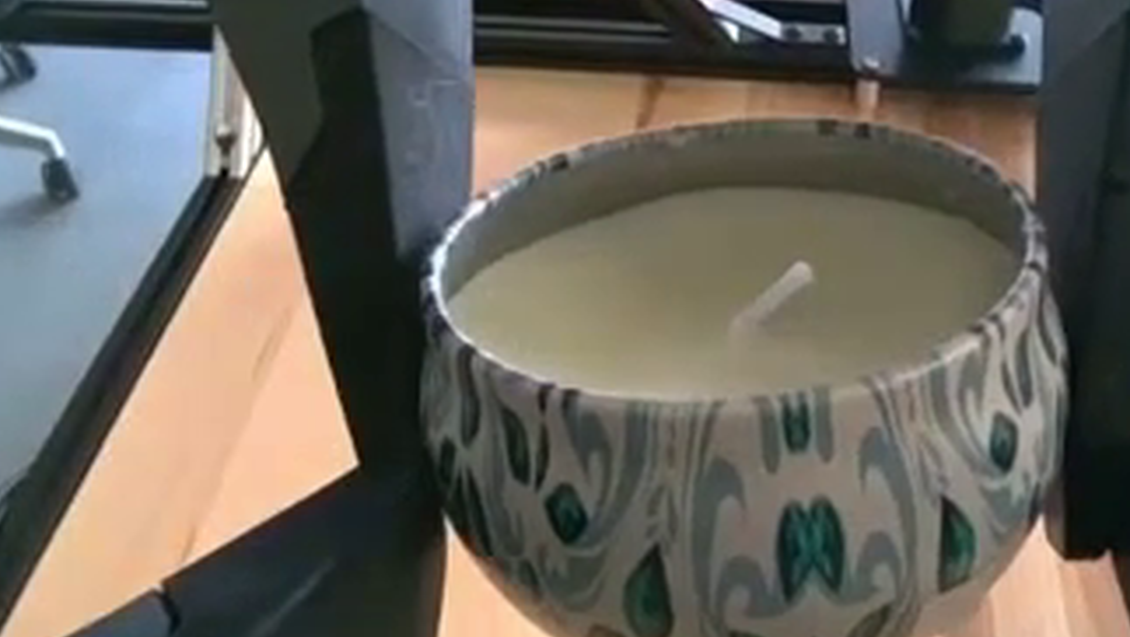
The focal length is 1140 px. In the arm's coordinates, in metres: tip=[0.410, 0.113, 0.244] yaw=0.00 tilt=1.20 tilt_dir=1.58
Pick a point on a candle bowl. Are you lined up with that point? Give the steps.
Candle bowl: pixel (746, 537)
Going straight down, the gripper lands at: (803, 484)
Gap right in the image ≈ -0.006 m
Gap up in the image ≈ -0.017 m
Image right, in the arm's axes = (cos(yaw), sin(yaw)) = (cos(0.00), sin(0.00)) = (1.000, 0.000)
Image up, in the arm's axes = (-sin(yaw), cos(yaw)) = (0.000, 1.000)
Move = gap right × image right + gap up × image up = -0.006 × (1.000, 0.000) + (-0.017) × (0.000, 1.000) = (-0.006, -0.017) m
Goal = tip + move = (0.410, 0.113) + (-0.006, -0.017) = (0.404, 0.096) m
Distance to move = √((-0.006)² + (-0.017)²) = 0.018 m
Lined up (within 0.02 m)? 0.018 < 0.02, so yes
